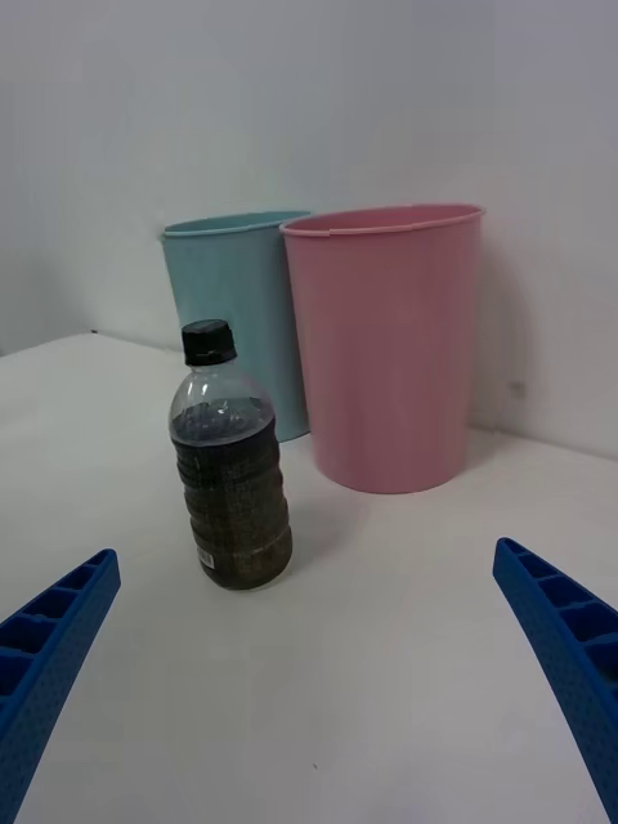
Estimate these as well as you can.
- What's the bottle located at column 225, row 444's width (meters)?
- 0.07 m
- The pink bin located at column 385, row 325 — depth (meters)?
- 0.37 m
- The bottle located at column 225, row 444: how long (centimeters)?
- 18 cm
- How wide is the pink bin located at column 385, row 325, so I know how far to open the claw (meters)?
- 0.14 m
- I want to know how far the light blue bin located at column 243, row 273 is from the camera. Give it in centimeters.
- 46 cm
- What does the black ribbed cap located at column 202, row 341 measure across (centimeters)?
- 3 cm
